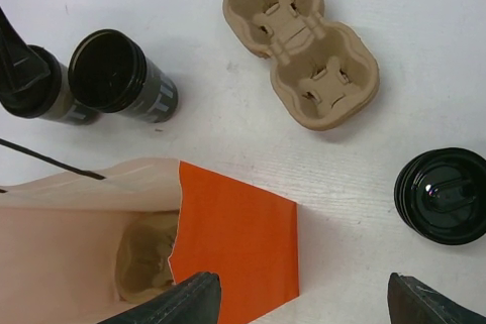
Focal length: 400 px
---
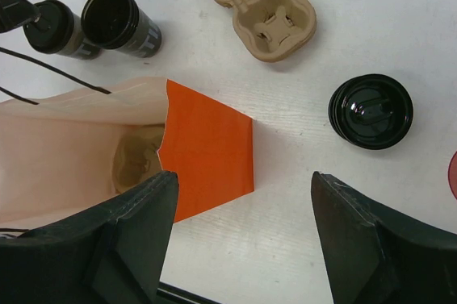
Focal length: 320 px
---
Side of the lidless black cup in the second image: left.
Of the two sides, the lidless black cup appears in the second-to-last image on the left.
